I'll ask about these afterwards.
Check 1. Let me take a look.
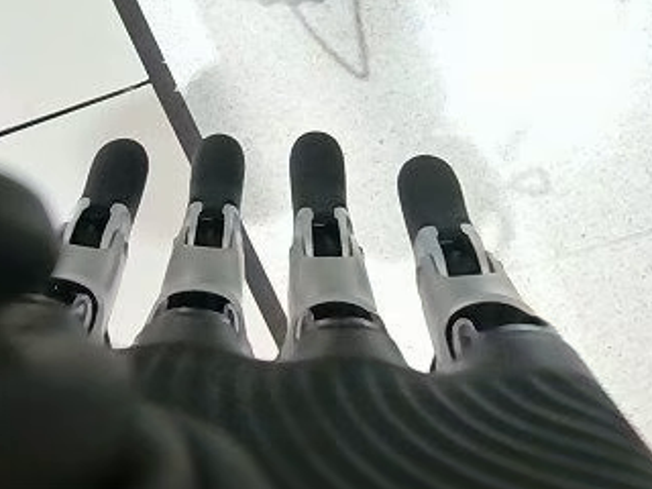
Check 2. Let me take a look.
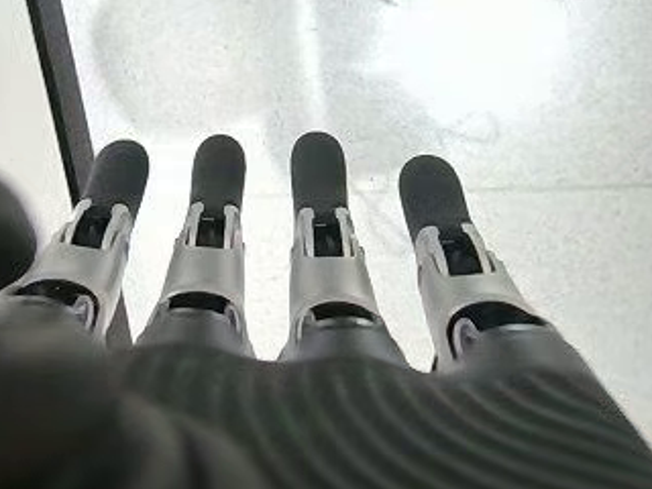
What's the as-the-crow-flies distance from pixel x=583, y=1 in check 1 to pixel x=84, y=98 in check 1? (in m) 0.40
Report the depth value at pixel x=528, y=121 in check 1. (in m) 0.56
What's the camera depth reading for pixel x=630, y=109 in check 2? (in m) 0.55
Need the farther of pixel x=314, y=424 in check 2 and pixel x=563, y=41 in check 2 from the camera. pixel x=563, y=41 in check 2
